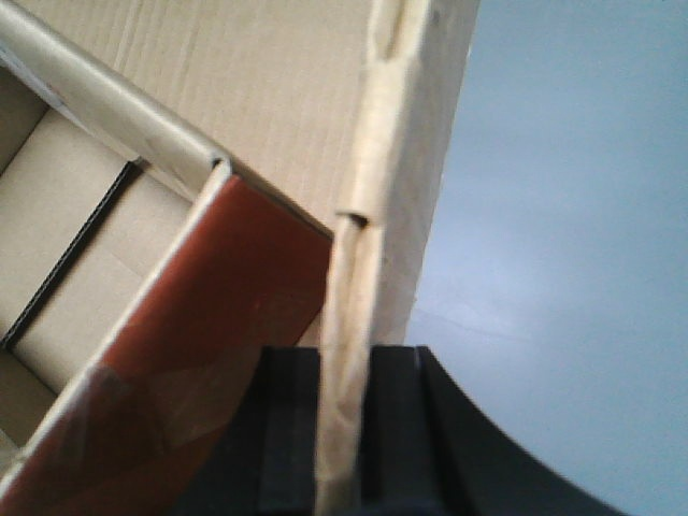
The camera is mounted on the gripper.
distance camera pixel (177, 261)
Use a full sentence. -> In this image, the depth of pixel (177, 261) is roughly 0.113 m.
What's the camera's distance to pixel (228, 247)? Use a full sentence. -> Relative to the camera, pixel (228, 247) sits at a depth of 0.116 m.
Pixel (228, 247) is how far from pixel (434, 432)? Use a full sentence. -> The vector from pixel (434, 432) to pixel (228, 247) has a length of 0.059 m.
